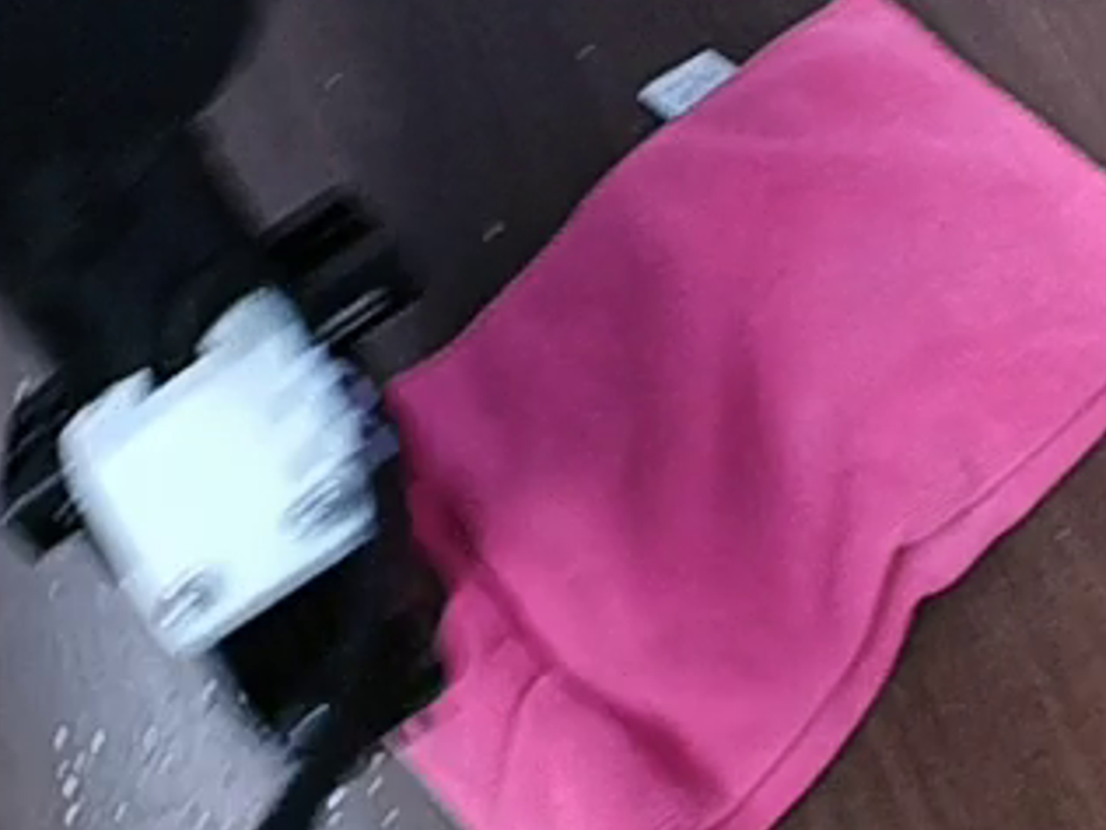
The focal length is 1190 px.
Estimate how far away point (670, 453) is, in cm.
31.1
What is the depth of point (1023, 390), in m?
0.297
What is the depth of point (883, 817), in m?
0.278
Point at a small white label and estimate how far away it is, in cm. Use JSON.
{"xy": [708, 71], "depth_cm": 36.2}
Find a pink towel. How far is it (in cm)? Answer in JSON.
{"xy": [841, 323], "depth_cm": 31.4}
